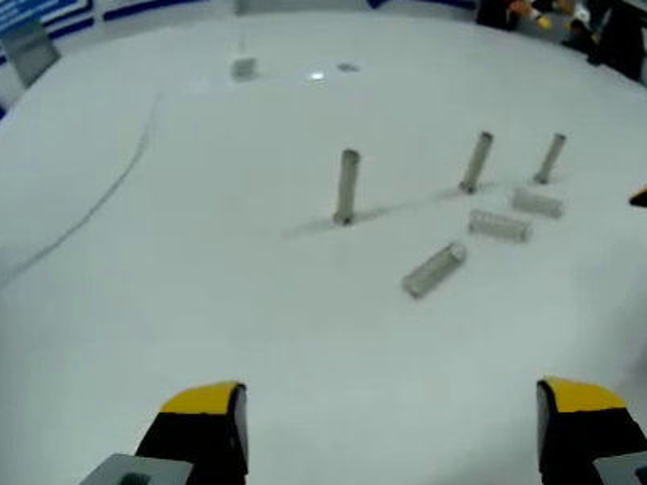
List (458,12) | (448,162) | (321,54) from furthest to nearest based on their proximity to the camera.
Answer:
(458,12) → (321,54) → (448,162)

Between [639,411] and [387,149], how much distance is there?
0.325 meters

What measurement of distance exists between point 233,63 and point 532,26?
1.534 m

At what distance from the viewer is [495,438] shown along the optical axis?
14.7 cm

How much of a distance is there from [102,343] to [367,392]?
0.549ft

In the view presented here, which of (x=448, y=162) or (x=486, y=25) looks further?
(x=486, y=25)

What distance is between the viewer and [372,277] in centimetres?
22.4

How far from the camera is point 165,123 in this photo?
0.362m

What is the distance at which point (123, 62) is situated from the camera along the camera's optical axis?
0.561 m

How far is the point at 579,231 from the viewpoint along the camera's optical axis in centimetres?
25.8

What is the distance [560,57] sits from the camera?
90.8 centimetres

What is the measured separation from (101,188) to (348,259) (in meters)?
0.249

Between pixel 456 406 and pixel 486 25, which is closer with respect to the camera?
pixel 456 406

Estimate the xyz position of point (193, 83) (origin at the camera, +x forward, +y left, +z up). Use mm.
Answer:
(447, 203, 229)

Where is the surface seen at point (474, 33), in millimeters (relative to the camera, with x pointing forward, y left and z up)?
(904, -474, 700)

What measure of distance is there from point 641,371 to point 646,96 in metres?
1.477

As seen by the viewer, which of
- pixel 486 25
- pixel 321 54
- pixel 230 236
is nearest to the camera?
pixel 230 236

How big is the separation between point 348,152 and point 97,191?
245 millimetres

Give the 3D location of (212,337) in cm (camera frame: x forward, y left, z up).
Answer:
(19.2, 6.7, -5.6)

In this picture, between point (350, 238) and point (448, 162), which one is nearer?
point (350, 238)

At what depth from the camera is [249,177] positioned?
0.293 metres

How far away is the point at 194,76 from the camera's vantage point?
1.529ft

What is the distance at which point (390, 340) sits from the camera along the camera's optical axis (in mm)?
192
